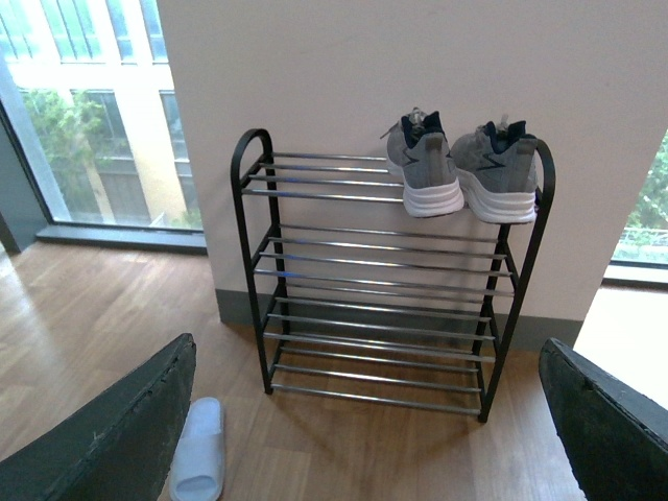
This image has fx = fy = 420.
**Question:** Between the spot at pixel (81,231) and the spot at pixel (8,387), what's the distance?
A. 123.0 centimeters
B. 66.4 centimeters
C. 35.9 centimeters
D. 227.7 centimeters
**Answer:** B

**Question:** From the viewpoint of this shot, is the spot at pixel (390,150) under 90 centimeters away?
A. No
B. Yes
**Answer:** B

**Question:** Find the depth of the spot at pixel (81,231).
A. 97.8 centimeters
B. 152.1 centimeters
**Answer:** B

